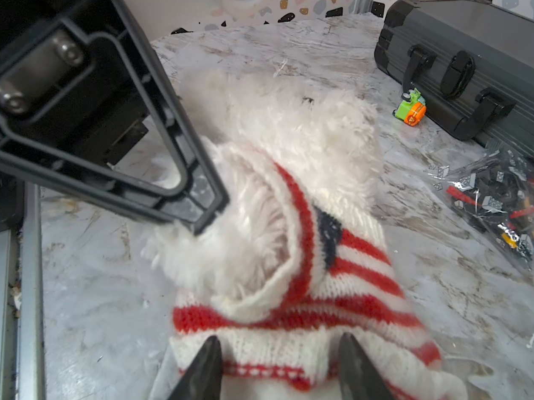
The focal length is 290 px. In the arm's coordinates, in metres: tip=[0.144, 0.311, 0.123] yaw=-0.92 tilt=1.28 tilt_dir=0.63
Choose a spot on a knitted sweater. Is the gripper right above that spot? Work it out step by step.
Knitted sweater: at (333, 292)
Where the gripper would land: (277, 349)
Gap right in the image: about 0.017 m
Gap up in the image: about 0.011 m
Image right, in the arm's axes = (cos(yaw), sin(yaw)) = (cos(-0.92), sin(-0.92)) = (0.606, -0.796)
Image up, in the arm's axes = (-sin(yaw), cos(yaw)) = (0.796, 0.606)
Move = gap right * image right + gap up * image up = 0.017 * (0.606, -0.796) + 0.011 * (0.796, 0.606) = (0.019, -0.007) m
New position = tip + move = (0.144, 0.311) + (0.019, -0.007) = (0.163, 0.304) m
Length of the move = sqrt(0.019^2 + (-0.007)^2) = 0.02025 m
Lined up (within 0.02 m)? 0.02025 >= 0.02, so no
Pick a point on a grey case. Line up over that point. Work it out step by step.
Grey case: at (512, 82)
Where the gripper would land: (277, 349)
Gap right in the image: about 0.271 m
Gap up in the image: about 0.276 m
Image right, in the arm's axes = (cos(yaw), sin(yaw)) = (cos(-0.92), sin(-0.92)) = (0.606, -0.796)
Image up, in the arm's axes = (-sin(yaw), cos(yaw)) = (0.796, 0.606)
Move = gap right * image right + gap up * image up = 0.271 * (0.606, -0.796) + 0.276 * (0.796, 0.606) = (0.384, -0.048) m
New position = tip + move = (0.144, 0.311) + (0.384, -0.048) = (0.528, 0.263) m
Length of the move = sqrt(0.384^2 + (-0.048)^2) = 0.387 m
Lined up before the move (within 0.02 m)? 0.387 >= 0.02, so no
